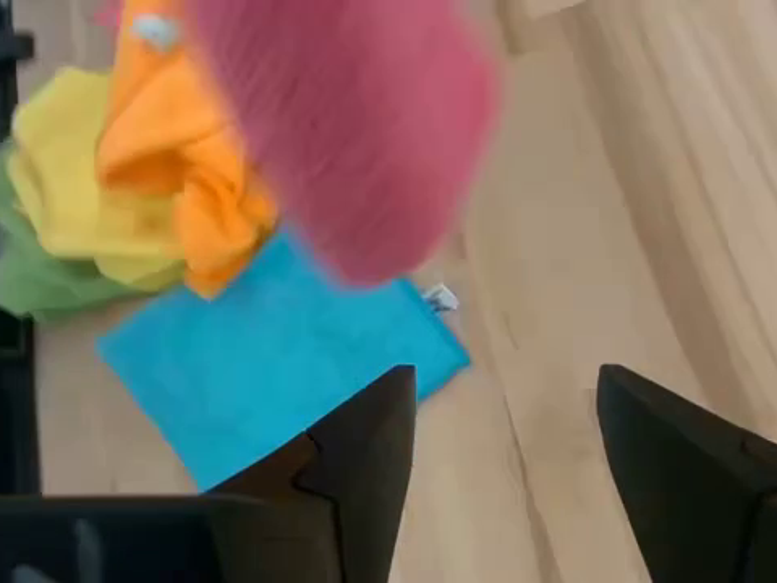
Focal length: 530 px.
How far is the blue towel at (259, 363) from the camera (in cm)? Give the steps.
True size ≈ 19.9 cm
Edge pixels: (154, 419), (410, 284)
Size in pixels = √((410 - 154)² + (419 - 284)²) = 289 px
Distance = focal length · true size / size in pixels = 530 · 19.9 / 289 = 36.5 cm
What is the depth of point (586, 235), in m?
0.346
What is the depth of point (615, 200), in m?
0.349
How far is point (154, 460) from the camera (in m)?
0.353
